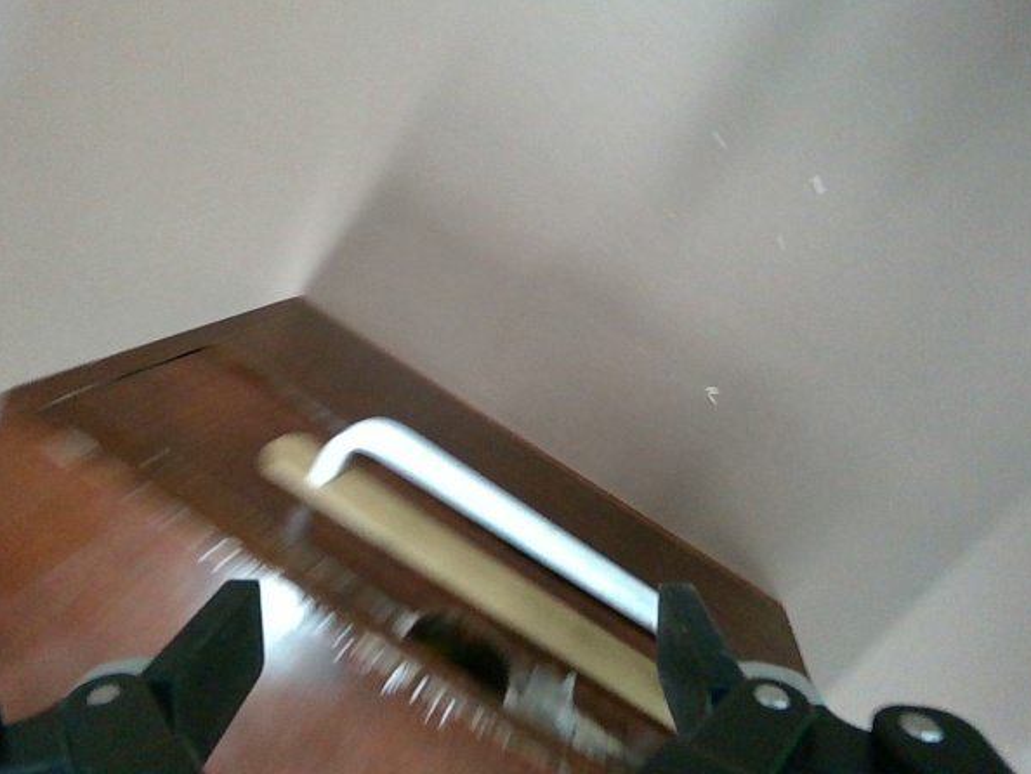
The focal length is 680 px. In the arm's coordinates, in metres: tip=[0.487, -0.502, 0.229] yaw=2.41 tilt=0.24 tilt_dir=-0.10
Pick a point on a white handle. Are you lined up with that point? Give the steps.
White handle: pixel (382, 439)
Spot straight below the gripper: (564, 379)
Error right in the picture ≈ -0.049 m
Error up in the picture ≈ 0.017 m, ignoring height (the point only appears below the landing spot because of the viewpoint)
Picture right, in the arm's axes = (cos(yaw), sin(yaw)) = (cos(2.41), sin(2.41)) = (-0.744, 0.668)
Picture up, in the arm's axes = (-sin(yaw), cos(yaw)) = (-0.668, -0.744)
Move = error right * picture right + error up * picture up = -0.049 * (-0.744, 0.668) + 0.017 * (-0.668, -0.744) = (0.025, -0.045) m
Goal = tip + move = (0.487, -0.502) + (0.025, -0.045) = (0.512, -0.547) m
Length of the move = sqrt(0.025^2 + (-0.045)^2) = 0.051 m
Lined up (within 0.02 m)? 0.051 >= 0.02, so no
